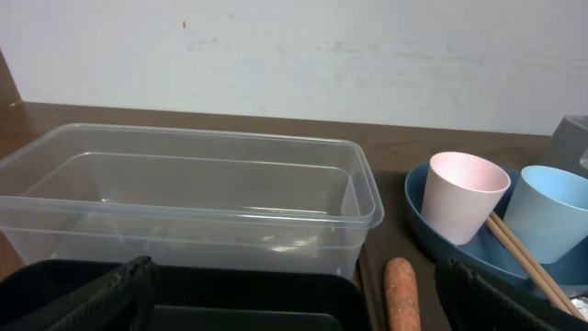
How far do the fingertips need to slide left or right to match up with the brown tray at (390, 240)?
Answer: right: 0.11 metres
whats the distance gripper tips -> the carrot at (401, 292)
Answer: approx. 0.19 metres
Determine the axial distance between the fingertips and the brown tray at (390, 240).
Answer: approx. 0.19 metres
What is the lateral distance, with direction, from the gripper tips to the container at (195, 198)?
Answer: left: 0.12 metres
How far forward of the tool tip is the container at (195, 198), along the tool axis?
Answer: approx. 0.24 metres
